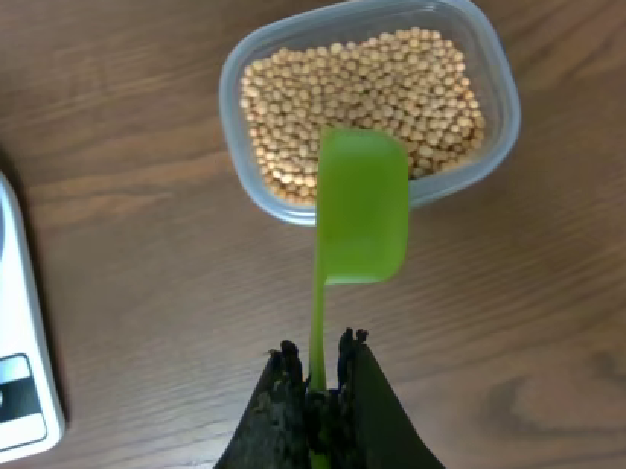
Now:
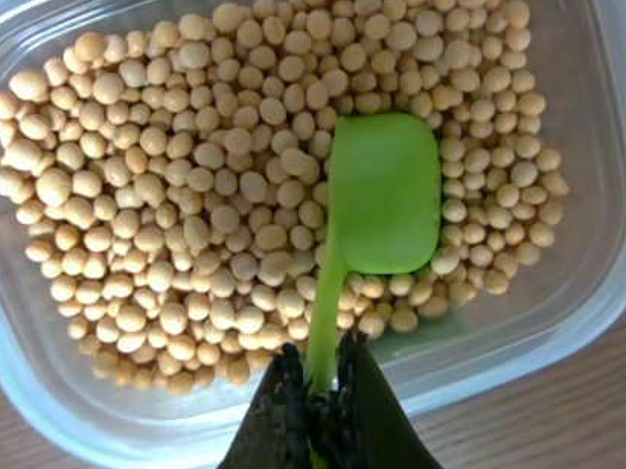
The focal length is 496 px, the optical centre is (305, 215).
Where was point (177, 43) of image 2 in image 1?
[315, 57]
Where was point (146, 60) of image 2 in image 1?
[302, 63]
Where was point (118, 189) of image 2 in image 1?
[287, 113]
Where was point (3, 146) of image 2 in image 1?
[245, 89]
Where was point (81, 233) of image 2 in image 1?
[270, 129]
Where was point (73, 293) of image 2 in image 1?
[264, 154]
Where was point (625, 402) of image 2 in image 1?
[556, 283]
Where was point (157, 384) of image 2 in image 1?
[297, 200]
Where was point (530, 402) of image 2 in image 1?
[497, 280]
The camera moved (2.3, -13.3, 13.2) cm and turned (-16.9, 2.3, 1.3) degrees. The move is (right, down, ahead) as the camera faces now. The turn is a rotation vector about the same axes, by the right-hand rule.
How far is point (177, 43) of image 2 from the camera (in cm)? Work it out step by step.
In image 1: (315, 57)
Lens distortion: small
Without the rotation = (315, 57) rotated by (16.9, -2.3, -1.3) degrees = (289, -127)
Shift in y = -127 - 43 = -170 px
Pixels from centre = -127 - 215 = -342 px
Depth = (focal length * move down - pixels from centre * move ahead) / shift = (496 * (-13.3) - (-342) * 13.2) / (-170) = (-6596.8 - (-4514.4)) / (-170) = -2082.4 / (-170) = 12.2 cm
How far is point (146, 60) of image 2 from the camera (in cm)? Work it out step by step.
In image 1: (302, 63)
Lens distortion: small
Without the rotation = (302, 63) rotated by (16.9, -2.3, -1.3) degrees = (274, -119)
Shift in y = -119 - 60 = -179 px
Pixels from centre = -119 - 215 = -334 px
Depth = (focal length * move down - pixels from centre * move ahead) / shift = (496 * (-13.3) - (-334) * 13.2) / (-179) = (-6596.8 - (-4408.8)) / (-179) = -2188 / (-179) = 12.2 cm
